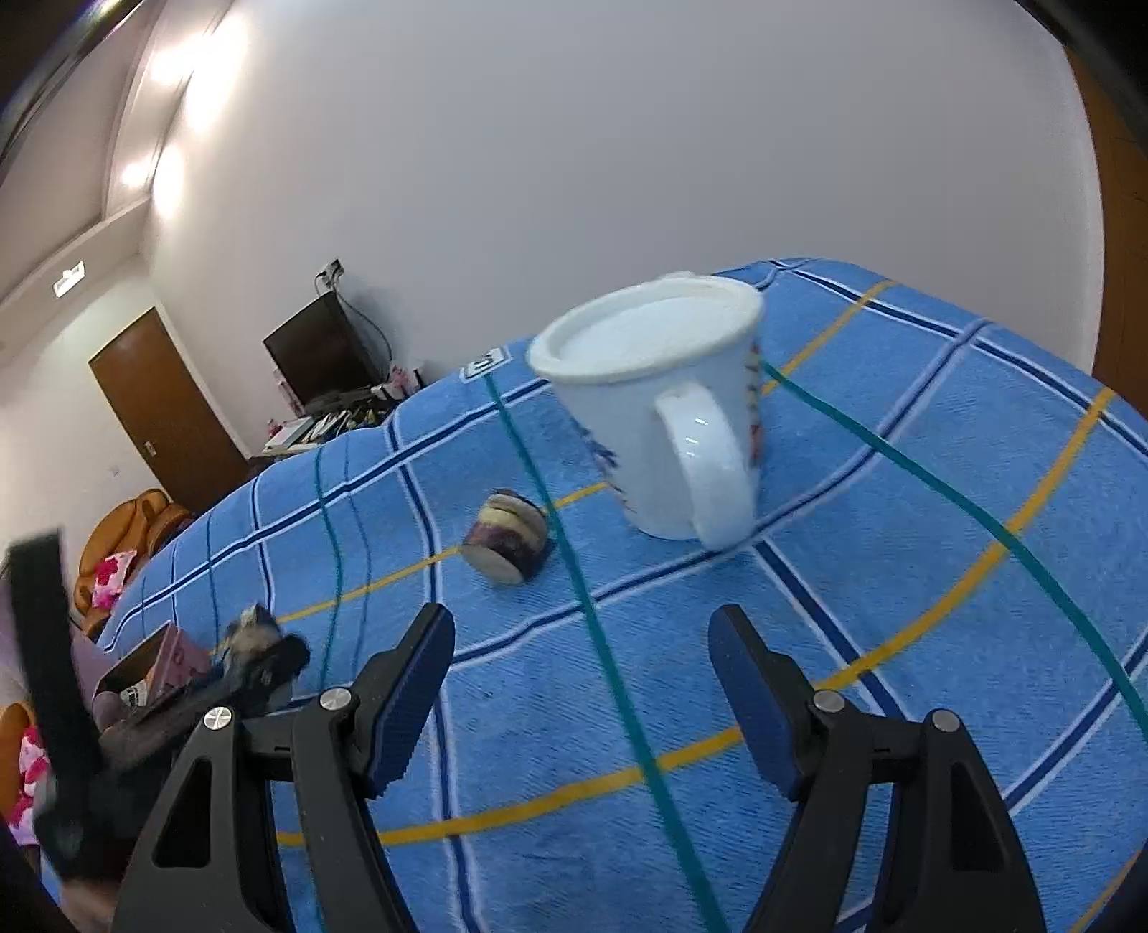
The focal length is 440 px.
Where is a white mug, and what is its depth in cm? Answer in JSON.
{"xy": [655, 374], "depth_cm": 13.9}
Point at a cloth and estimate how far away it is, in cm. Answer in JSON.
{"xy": [344, 536], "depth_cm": 27.7}
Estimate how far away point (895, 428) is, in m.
0.166
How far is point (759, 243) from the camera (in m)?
0.835
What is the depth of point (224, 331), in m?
2.116
